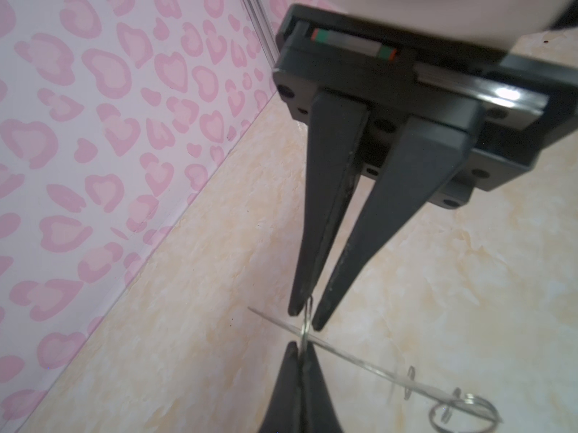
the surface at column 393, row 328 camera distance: 24 centimeters.
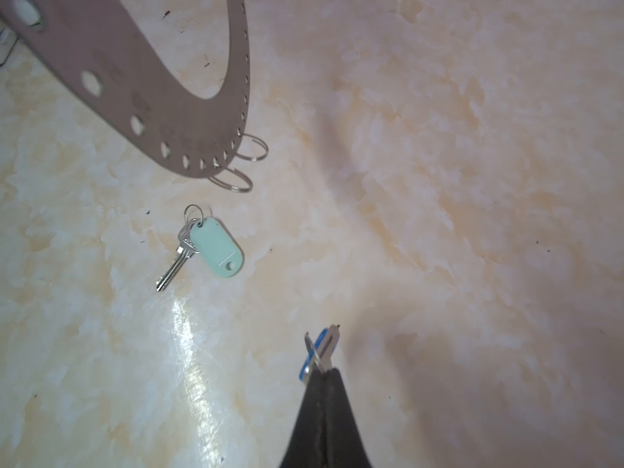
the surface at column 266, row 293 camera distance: 18 centimeters.
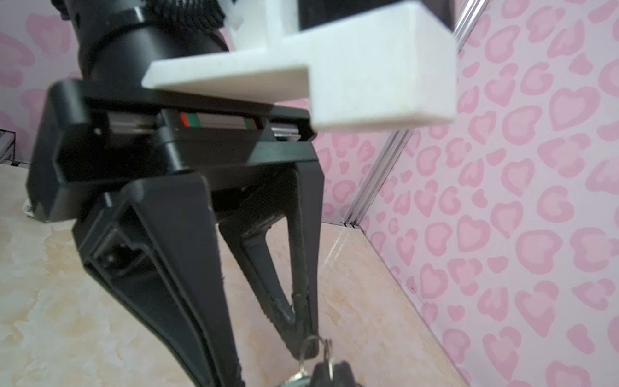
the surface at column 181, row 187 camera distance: 9 centimeters.
